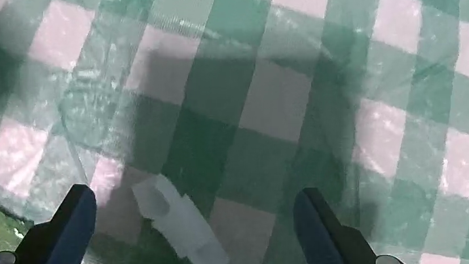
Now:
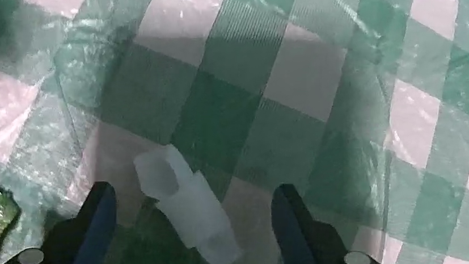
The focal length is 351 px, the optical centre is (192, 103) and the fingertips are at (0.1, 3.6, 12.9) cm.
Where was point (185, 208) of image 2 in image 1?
[176, 225]
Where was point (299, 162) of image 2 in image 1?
[275, 179]
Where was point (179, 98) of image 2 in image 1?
[167, 134]
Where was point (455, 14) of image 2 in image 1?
[419, 28]
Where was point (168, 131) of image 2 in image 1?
[159, 162]
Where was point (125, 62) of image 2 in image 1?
[119, 106]
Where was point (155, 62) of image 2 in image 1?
[144, 104]
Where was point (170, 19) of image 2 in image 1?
[154, 65]
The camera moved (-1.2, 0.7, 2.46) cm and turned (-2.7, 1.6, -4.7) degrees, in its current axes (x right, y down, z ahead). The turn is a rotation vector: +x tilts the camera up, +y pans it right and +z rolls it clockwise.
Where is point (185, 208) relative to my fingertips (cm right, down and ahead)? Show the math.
In image 1: (176, 225)
Lens distortion: small
With the camera's turn undone = (176, 225) rotated by (2.7, -1.6, 4.7) degrees = (157, 205)
Parallax in x = 157 - 185 = -28 px
Pixels from centre = 157 - 192 = -35 px
Depth = (focal length · move right - pixels from centre · move ahead) / parallax = (351 · (-1.2) - (-35) · 2.46) / (-28) = (-421.2 - (-86.1)) / (-28) = -335.1 / (-28) = 12.0 cm
Right of the camera = (x - centre x) · depth / focal length = (185 - 192) · 12.0 / 351 = -0.2 cm
Down from the camera = (y - centre y) · depth / focal length = (208 - 103) · 12.0 / 351 = 3.6 cm
From the fingertips = (right, down, depth) - fingertips = (-0.2, 3.6, 12.0) - (0.1, 3.6, 12.9) = (-0.3, 0.0, -0.9) cm
Between the fingers? yes
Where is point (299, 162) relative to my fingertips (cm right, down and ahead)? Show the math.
In image 1: (275, 179)
Lens distortion: small
With the camera's turn undone = (275, 179) rotated by (2.7, -1.6, 4.7) degrees = (258, 167)
Parallax in x = 258 - 299 = -41 px
Pixels from centre = 258 - 192 = 66 px
Depth = (focal length · move right - pixels from centre · move ahead) / parallax = (351 · (-1.2) - 66 · 2.46) / (-41) = (-421.2 - 162.36) / (-41) = -583.56 / (-41) = 14.2 cm
Right of the camera ≈ 4.5 cm
Down from the camera ≈ 2.5 cm
From the fingertips = (right, down, depth) - fingertips = (4.5, 2.5, 14.2) - (0.1, 3.6, 12.9) = (4.4, -1.1, 1.3) cm
Between the fingers? no
